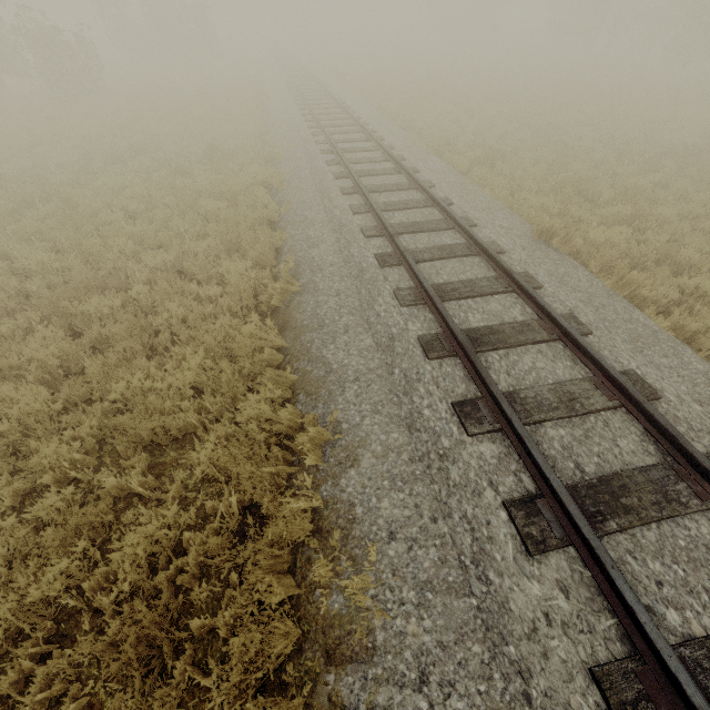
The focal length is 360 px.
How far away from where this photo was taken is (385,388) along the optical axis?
4633 mm

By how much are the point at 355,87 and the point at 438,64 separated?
15.9 metres

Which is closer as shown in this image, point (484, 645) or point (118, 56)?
point (484, 645)

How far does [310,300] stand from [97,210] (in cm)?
732

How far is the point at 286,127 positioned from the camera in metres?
15.1

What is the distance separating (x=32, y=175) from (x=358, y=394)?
43.0 ft

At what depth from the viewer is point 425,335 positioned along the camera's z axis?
5.07m

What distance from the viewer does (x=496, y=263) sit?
251 inches

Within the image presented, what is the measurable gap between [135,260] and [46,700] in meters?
7.40

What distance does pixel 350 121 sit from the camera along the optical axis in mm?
15141

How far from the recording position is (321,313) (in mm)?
5816

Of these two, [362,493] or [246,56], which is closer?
[362,493]

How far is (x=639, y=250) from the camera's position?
7.38 m

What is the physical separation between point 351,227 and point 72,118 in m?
17.2

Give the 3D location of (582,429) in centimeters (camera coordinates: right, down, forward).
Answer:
(256, 84, 398)

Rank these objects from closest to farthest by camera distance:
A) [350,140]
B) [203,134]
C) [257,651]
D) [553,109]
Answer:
1. [257,651]
2. [350,140]
3. [203,134]
4. [553,109]

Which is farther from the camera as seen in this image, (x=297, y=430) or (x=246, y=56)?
(x=246, y=56)

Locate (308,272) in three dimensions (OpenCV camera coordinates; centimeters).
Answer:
(-87, -157, 675)

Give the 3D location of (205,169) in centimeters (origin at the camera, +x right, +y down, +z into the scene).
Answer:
(-497, -619, 1182)

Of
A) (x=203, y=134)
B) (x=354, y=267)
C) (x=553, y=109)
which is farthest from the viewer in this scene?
(x=553, y=109)

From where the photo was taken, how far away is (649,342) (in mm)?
5258
